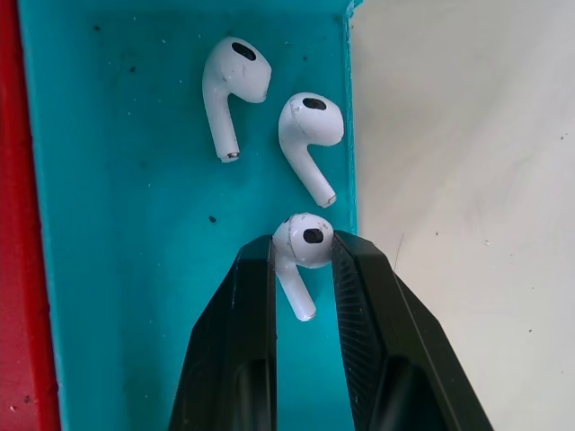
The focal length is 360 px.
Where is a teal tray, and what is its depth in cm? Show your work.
Position in the image: (132, 179)
Edges: (40, 216), (355, 212)
Span in pixels = √((355 − 40)² + (216 − 212)²) = 315 px
Real span ≈ 9.7 cm
Depth = focal length × real span / span in pixels = 360 × 9.7 / 315 = 11.1 cm
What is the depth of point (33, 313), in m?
0.093
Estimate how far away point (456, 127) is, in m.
0.132
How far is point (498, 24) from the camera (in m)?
0.131
